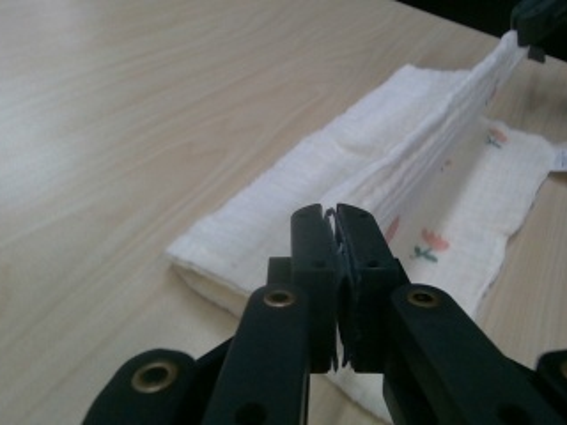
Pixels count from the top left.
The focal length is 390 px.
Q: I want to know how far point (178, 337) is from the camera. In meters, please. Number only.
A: 0.167
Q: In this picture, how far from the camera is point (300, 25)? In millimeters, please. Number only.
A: 427
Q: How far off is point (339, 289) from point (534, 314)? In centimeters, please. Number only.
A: 17.5
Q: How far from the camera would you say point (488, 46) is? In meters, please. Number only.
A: 0.474
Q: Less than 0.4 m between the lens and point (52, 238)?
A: yep
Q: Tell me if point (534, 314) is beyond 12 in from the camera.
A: nope
